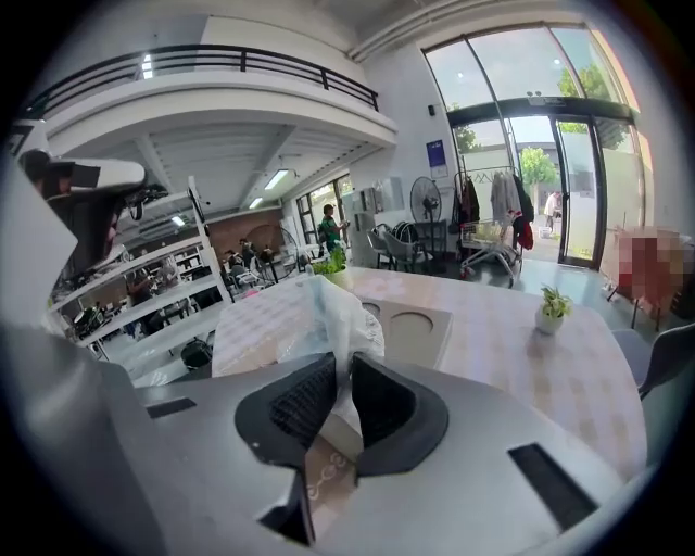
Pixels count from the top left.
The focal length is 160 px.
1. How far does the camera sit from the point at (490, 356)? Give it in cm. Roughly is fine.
21
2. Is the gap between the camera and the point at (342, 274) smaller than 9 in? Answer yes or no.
No.
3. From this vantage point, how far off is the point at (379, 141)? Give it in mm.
2139
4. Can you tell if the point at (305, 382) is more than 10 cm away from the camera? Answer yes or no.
No.
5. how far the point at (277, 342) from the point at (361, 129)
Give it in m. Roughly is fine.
2.64
